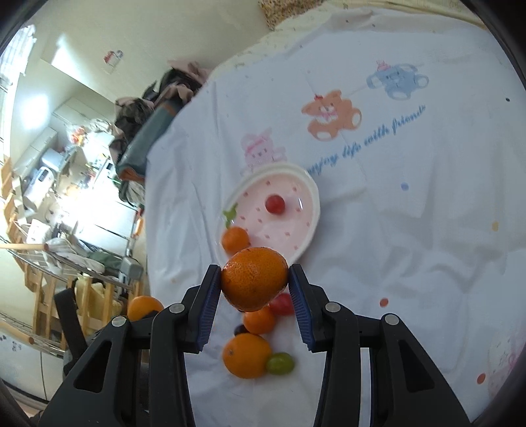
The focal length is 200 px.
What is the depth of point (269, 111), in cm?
44.3
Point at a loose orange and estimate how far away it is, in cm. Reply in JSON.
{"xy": [247, 356], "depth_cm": 19.8}
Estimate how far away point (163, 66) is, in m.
1.131
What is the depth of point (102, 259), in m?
1.789
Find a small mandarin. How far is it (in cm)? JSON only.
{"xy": [235, 239], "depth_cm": 32.0}
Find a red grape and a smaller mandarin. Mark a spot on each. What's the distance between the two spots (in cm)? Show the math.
Red grape: pixel (274, 204), depth ~ 30.9 cm
Smaller mandarin: pixel (254, 283), depth ~ 10.3 cm
Gap across the image ~ 6.4 cm
Depth gap = 30.9 - 10.3 = 20.6 cm
Total distance = sqrt(gap across the image**2 + depth gap**2) = sqrt(6.4**2 + 20.6**2) = 21.6 cm
